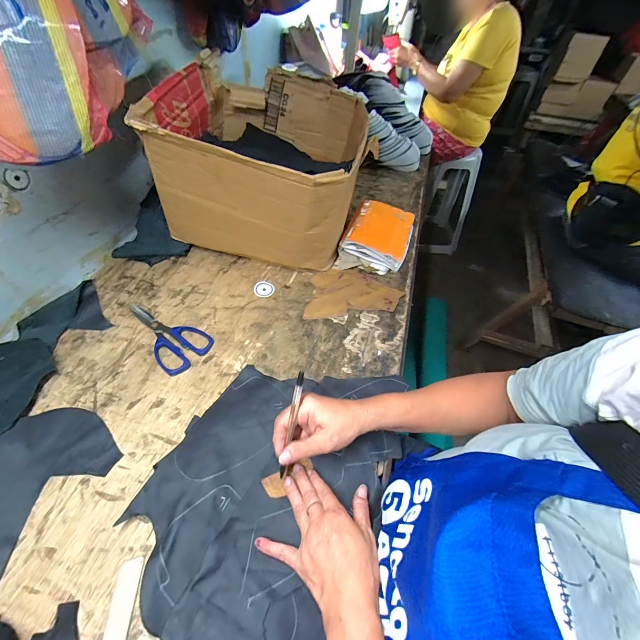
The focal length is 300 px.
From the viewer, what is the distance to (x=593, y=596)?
6.04 inches

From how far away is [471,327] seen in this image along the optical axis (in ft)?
5.696

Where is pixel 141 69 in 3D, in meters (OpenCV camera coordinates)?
(-0.355, -0.499, 0.598)

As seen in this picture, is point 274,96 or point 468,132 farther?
point 468,132

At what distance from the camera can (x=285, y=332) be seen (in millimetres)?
539

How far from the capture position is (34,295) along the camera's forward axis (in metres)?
0.516

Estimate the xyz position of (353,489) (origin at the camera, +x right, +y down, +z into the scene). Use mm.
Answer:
(42, 213, 375)

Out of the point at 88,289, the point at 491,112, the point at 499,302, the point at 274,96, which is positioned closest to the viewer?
the point at 88,289

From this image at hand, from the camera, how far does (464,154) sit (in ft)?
4.809

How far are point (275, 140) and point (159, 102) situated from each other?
0.286m

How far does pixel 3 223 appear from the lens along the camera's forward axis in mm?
446

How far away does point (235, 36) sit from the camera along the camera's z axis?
0.684 metres

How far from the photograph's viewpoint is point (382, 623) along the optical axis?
258 mm

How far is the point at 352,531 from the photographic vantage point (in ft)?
1.014

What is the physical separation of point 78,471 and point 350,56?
142.3 cm

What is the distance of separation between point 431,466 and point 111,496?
1.249 ft

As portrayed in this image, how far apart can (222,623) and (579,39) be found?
119.34 inches

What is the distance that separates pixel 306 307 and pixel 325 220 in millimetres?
163

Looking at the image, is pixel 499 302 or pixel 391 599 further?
pixel 499 302

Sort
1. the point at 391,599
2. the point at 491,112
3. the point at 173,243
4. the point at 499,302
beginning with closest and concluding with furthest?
the point at 391,599 < the point at 173,243 < the point at 491,112 < the point at 499,302

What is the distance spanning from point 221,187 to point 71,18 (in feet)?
0.750

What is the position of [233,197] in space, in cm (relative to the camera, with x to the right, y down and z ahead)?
(-14.6, -20.7, 50.6)

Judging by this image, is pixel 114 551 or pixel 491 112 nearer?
pixel 114 551
